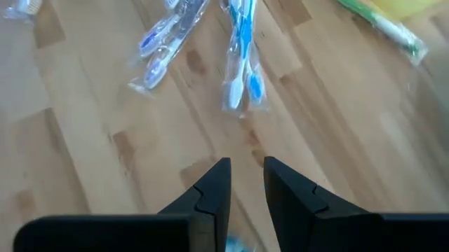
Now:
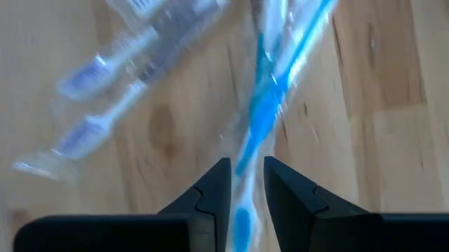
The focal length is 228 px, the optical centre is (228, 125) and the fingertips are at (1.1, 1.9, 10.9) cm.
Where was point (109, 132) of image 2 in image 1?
[167, 68]
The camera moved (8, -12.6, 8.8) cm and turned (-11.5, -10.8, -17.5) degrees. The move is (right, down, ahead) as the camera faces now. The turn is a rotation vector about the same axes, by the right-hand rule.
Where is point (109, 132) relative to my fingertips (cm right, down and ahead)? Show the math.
In image 1: (167, 68)
Lens distortion: small
Without the rotation = (167, 68) rotated by (11.5, 10.8, 17.5) degrees = (236, 8)
Parallax in x = 236 − 109 = 127 px
Pixels from centre = 236 − 228 = 8 px
Depth = (focal length × move right − pixels from centre × move ahead) ÷ parallax = (228 × 8 − 8 × 8.8) ÷ 127 = (1824 − 70.4) ÷ 127 = 1753.6 ÷ 127 = 13.8 cm
Right of the camera = (x − centre x) × depth ÷ focal length = (109 − 228) × 13.8 ÷ 228 = -7.2 cm
Down from the camera = (y − centre y) × depth ÷ focal length = (132 − 125) × 13.8 ÷ 228 = 0.4 cm
Offset = (right, down, depth) − fingertips = (-7.2, 0.4, 13.8) − (1.1, 1.9, 10.9) = (-8.3, -1.5, 2.9) cm
Would the fingertips close on that exact spot? no
